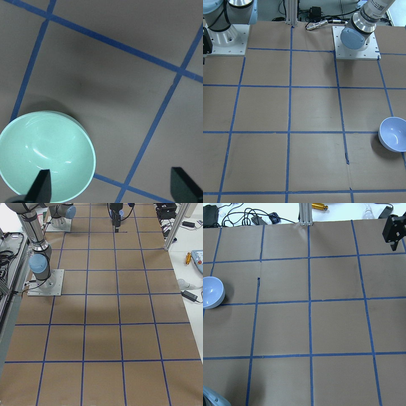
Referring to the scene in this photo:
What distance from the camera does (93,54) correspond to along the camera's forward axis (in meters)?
0.33

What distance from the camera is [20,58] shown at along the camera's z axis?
1.051ft

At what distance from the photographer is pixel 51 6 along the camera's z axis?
12.04 inches

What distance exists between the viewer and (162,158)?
360mm

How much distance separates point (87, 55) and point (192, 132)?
0.734 ft

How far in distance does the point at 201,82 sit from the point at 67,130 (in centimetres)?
23.5

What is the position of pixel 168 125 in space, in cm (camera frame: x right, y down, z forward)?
(11.6, 4.1, 34.5)

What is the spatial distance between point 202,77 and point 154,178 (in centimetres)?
20.0

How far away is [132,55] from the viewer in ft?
1.06

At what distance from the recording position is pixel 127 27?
1.040ft

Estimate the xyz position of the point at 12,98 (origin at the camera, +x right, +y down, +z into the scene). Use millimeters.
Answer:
(-153, -5, 338)

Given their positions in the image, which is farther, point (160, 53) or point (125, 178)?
point (125, 178)

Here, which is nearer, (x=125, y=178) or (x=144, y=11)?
(x=144, y=11)

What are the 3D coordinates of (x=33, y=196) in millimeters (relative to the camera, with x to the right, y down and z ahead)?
(-39, 54, 113)

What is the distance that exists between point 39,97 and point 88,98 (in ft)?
0.27

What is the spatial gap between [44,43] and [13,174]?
0.22 m

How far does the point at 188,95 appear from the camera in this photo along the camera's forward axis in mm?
332

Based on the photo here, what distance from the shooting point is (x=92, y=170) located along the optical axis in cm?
31.1

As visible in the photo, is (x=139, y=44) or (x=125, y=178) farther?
(x=125, y=178)

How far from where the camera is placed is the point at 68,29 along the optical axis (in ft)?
1.03

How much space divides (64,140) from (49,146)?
3.0 centimetres
